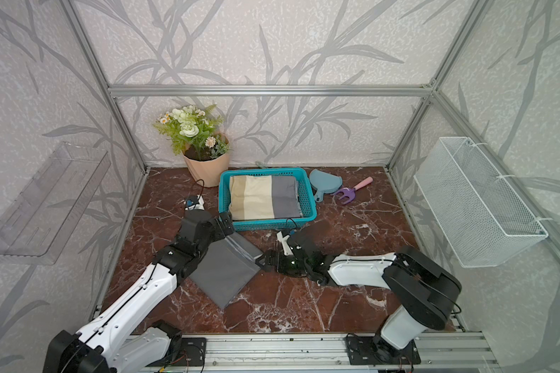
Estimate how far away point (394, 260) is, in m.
0.515
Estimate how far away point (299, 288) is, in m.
0.873
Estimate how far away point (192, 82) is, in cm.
95.8
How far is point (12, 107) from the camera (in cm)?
61.1
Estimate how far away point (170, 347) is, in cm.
64.7
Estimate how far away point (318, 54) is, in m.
0.893
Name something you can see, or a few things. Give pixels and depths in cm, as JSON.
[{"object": "pink handled brush", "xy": [368, 180], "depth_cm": 116.7}]
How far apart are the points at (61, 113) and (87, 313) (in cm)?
64.5
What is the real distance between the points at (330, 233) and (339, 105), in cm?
50.8
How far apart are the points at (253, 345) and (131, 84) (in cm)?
97.8
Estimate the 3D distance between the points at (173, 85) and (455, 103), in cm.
98.6
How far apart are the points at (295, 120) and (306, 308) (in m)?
0.721
